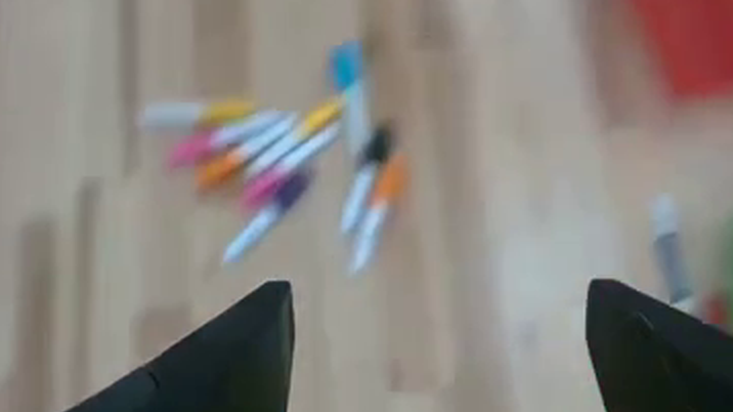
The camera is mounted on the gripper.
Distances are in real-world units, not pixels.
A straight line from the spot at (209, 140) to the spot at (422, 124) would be 16.2 centimeters long.
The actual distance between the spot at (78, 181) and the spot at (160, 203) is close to 6.6 centimeters.
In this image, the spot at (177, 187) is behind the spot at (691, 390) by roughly 42.5 centimeters.
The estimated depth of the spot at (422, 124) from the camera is 51.0 centimeters.
